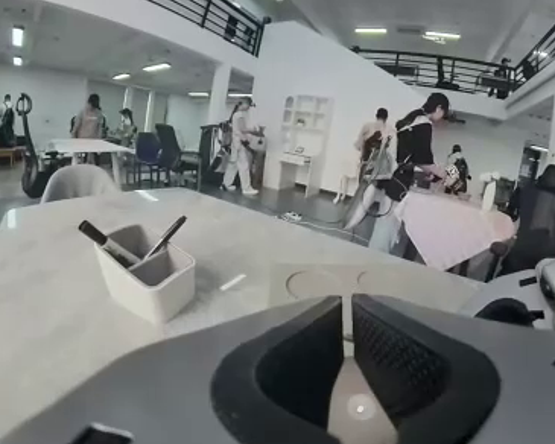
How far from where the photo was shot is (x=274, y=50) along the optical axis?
382.6 centimetres

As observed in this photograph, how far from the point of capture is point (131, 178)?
11.900 ft

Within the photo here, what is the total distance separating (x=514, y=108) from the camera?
237.6 cm

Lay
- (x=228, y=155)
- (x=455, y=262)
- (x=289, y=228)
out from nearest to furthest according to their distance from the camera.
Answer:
(x=289, y=228), (x=455, y=262), (x=228, y=155)

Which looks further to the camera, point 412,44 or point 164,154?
point 412,44

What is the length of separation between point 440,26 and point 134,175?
8.177 metres

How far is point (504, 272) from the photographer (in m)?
0.955

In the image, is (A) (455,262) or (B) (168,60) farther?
(B) (168,60)

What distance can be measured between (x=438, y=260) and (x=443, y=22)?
696.5 cm

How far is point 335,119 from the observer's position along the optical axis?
11.642 feet

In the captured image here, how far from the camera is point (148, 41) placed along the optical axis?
9.869 feet

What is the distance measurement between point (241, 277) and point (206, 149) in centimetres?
379.3

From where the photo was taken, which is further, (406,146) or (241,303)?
(406,146)

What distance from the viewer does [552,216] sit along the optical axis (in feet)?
2.241

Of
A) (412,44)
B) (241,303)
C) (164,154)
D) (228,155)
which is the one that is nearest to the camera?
(241,303)

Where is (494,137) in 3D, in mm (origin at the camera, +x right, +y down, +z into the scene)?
(4743, -1719, 3356)

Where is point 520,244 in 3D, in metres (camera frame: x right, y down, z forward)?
(1.344, 0.206, 0.860)

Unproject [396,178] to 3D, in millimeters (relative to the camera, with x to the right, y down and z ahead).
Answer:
(795, -278, 1386)

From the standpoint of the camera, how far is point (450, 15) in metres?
3.270

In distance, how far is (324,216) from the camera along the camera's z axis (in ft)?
9.840

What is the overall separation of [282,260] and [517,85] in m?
5.782

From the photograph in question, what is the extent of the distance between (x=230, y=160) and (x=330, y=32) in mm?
5572

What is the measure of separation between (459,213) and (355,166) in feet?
8.908
